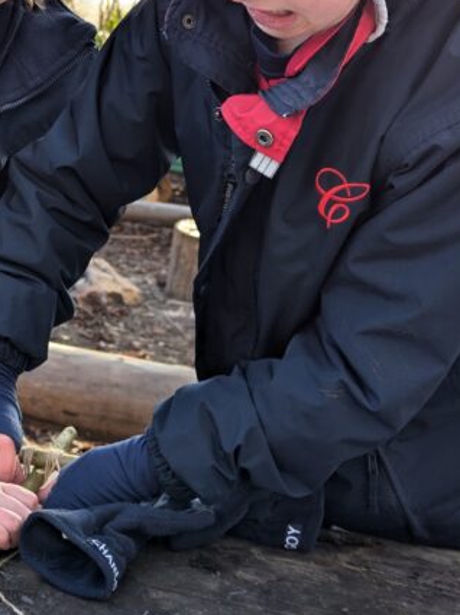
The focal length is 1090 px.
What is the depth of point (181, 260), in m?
5.17
